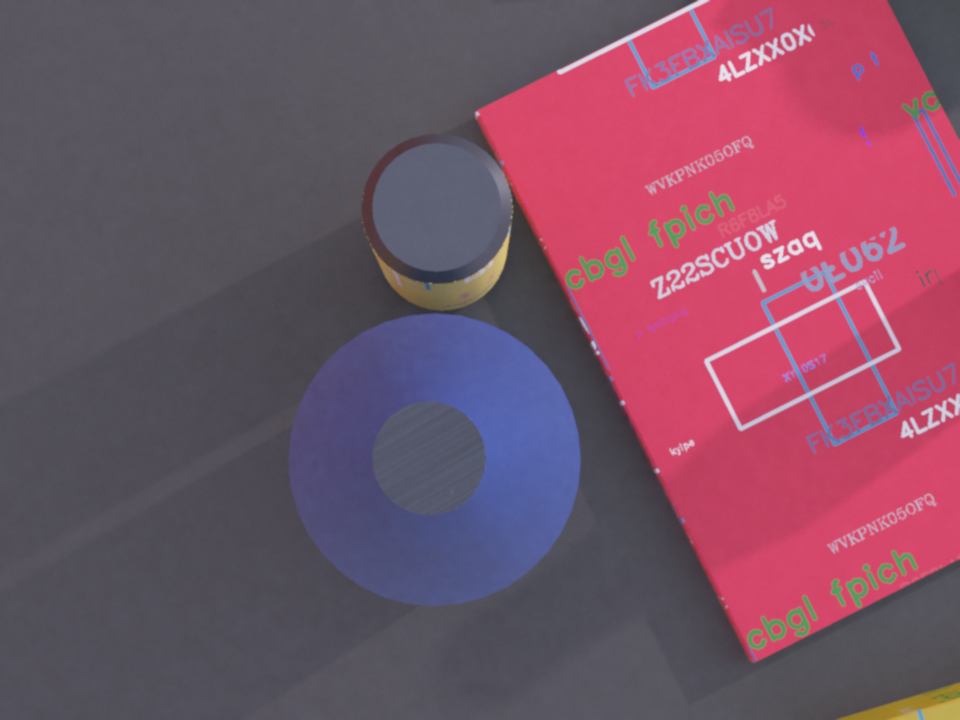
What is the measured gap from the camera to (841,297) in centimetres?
86.3

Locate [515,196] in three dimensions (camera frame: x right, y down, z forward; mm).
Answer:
(15, -67, 877)

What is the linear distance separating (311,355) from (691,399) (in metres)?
0.157

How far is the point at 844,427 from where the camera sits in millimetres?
860

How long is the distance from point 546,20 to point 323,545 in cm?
32.4

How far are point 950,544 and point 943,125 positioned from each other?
17.0cm

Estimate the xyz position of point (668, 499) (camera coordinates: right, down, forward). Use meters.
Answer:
(0.077, 0.057, 0.870)

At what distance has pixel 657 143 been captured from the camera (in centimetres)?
86.6

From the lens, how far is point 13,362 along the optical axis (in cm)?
87.4

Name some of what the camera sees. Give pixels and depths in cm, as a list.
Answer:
- can (438, 220): 74.2 cm

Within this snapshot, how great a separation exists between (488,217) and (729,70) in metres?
0.173

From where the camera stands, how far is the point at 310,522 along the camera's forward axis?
634 millimetres

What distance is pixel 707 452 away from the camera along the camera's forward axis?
0.859m

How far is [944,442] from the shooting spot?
86.0cm

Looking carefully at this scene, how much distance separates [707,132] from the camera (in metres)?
0.866
